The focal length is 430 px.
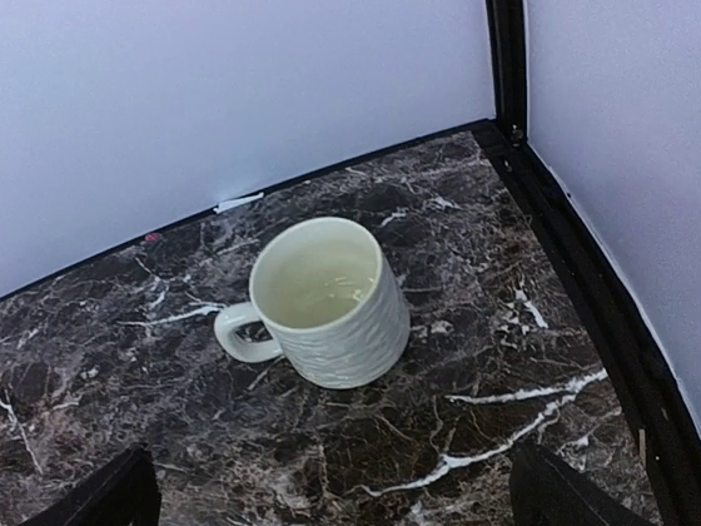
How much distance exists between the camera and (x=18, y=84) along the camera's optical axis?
329 millimetres

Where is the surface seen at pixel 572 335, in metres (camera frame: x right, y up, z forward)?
(0.164, -0.053, 0.285)

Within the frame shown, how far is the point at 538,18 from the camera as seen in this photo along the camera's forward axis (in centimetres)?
33.5

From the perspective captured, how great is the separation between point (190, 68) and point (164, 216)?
0.206 m

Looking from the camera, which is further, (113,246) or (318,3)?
(113,246)

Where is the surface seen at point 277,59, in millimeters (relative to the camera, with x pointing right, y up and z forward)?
(-71, 201, 388)

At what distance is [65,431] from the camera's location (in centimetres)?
34.5

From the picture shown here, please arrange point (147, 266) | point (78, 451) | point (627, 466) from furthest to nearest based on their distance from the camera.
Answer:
point (147, 266)
point (78, 451)
point (627, 466)

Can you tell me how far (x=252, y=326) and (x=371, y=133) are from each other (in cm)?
25.6

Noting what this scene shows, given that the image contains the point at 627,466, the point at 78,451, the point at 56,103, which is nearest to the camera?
the point at 627,466

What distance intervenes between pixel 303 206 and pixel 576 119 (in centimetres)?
28.5

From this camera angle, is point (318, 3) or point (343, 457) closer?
point (343, 457)

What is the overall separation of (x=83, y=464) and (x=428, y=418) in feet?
1.039

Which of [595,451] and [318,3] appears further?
[318,3]

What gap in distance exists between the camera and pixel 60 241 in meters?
0.500

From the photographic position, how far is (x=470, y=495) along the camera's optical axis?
0.790 ft

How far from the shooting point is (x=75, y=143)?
0.401 m

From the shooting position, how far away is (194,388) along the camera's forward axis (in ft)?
1.122

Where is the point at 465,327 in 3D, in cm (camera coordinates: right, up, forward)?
(8.7, -4.9, 31.4)

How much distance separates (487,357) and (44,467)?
0.431m

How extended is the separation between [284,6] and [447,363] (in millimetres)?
341

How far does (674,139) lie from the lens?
221mm

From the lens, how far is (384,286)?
263 mm
